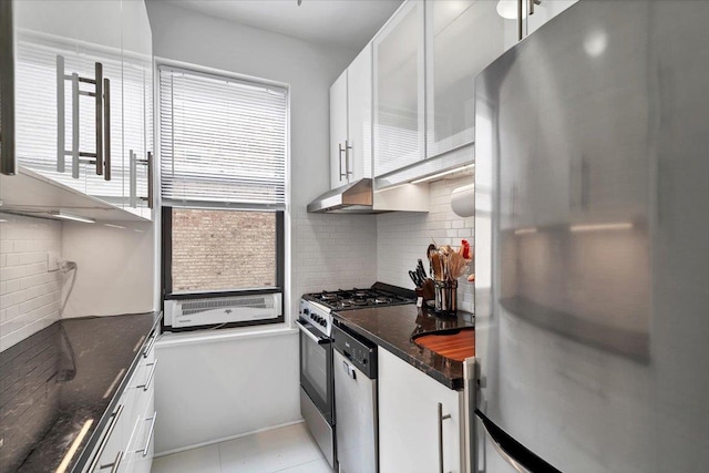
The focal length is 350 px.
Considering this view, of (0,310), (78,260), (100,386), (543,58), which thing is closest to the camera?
(543,58)

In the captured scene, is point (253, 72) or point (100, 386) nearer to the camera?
point (100, 386)

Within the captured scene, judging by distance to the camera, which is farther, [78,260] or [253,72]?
[253,72]

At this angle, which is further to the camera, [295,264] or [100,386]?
[295,264]

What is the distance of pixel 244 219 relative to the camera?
2.75 meters

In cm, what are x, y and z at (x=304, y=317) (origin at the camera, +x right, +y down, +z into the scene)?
(-38, 60, 260)

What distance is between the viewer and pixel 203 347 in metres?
2.43

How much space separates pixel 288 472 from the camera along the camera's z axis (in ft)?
6.95

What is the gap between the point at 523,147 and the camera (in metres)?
0.77

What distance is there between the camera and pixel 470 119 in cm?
136

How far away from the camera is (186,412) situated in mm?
2369

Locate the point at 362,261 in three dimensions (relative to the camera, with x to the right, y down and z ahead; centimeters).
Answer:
(7, 22, 296)

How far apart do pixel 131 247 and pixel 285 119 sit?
1457 mm

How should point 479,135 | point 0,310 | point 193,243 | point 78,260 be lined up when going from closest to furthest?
point 479,135
point 0,310
point 78,260
point 193,243

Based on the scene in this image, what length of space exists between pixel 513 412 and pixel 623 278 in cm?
41

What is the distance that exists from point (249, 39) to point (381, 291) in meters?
2.20

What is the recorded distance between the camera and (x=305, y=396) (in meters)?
2.58

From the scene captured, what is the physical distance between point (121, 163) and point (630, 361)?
1.65 metres

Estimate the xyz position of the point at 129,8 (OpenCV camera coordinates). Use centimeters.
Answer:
(-100, -101, 154)

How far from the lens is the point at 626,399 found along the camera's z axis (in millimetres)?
562

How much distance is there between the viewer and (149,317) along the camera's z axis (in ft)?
6.96

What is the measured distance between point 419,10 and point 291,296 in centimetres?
202

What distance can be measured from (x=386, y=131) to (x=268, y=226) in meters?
1.31
